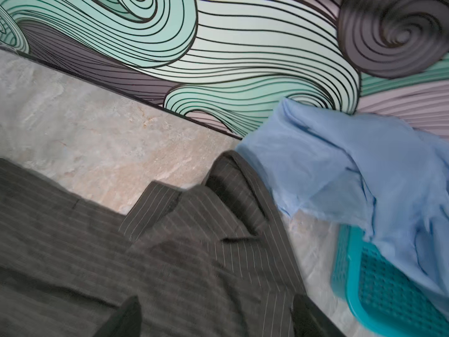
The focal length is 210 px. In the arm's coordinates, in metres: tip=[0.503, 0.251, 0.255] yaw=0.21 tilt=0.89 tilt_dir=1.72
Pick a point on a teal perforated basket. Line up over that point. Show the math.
Teal perforated basket: at (388, 304)
Going straight down, the gripper lands at: (200, 291)
Error right in the image ≈ 0.290 m
Error up in the image ≈ -0.020 m
Image right, in the arm's axes = (cos(yaw), sin(yaw)) = (cos(0.21), sin(0.21)) = (0.978, 0.208)
Image up, in the arm's axes = (-sin(yaw), cos(yaw)) = (-0.208, 0.978)
Move = error right * image right + error up * image up = 0.290 * (0.978, 0.208) + (-0.020) * (-0.208, 0.978) = (0.288, 0.041) m
New position = tip + move = (0.503, 0.251) + (0.288, 0.041) = (0.791, 0.292) m
Length of the move = sqrt(0.288^2 + 0.041^2) = 0.291 m
Already lined up (within 0.02 m)? 0.291 >= 0.02, so no
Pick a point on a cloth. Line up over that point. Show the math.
Cloth: at (374, 174)
Going straight down, the gripper lands at: (200, 291)
Error right in the image ≈ 0.213 m
Error up in the image ≈ 0.124 m
Image right, in the arm's axes = (cos(yaw), sin(yaw)) = (cos(0.21), sin(0.21)) = (0.978, 0.208)
Image up, in the arm's axes = (-sin(yaw), cos(yaw)) = (-0.208, 0.978)
Move = error right * image right + error up * image up = 0.213 * (0.978, 0.208) + 0.124 * (-0.208, 0.978) = (0.183, 0.166) m
New position = tip + move = (0.503, 0.251) + (0.183, 0.166) = (0.686, 0.417) m
Length of the move = sqrt(0.183^2 + 0.166^2) = 0.247 m
Already lined up (within 0.02 m)? 0.247 >= 0.02, so no
